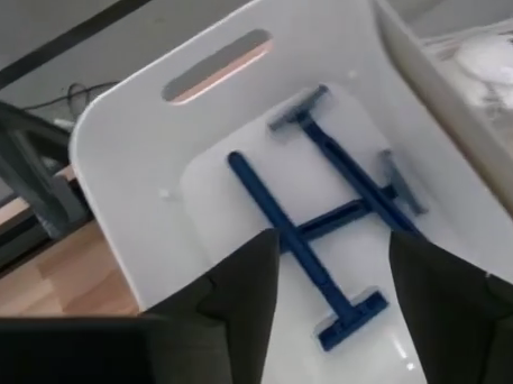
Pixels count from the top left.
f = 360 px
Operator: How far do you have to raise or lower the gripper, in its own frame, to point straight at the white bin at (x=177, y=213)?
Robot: It's 0.031 meters down.
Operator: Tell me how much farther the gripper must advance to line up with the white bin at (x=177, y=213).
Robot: 0.095 meters more.
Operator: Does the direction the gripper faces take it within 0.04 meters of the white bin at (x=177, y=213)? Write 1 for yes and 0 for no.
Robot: 0
